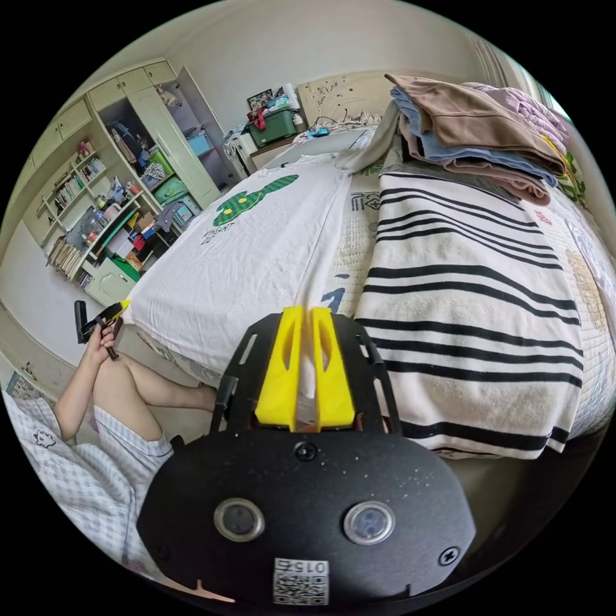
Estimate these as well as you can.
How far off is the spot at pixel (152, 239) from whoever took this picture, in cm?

157.5

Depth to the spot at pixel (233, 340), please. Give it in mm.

196

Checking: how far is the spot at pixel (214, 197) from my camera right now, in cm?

208.6

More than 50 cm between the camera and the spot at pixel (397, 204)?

nope

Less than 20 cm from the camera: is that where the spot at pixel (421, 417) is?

yep

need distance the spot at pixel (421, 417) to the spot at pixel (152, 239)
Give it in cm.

258.5

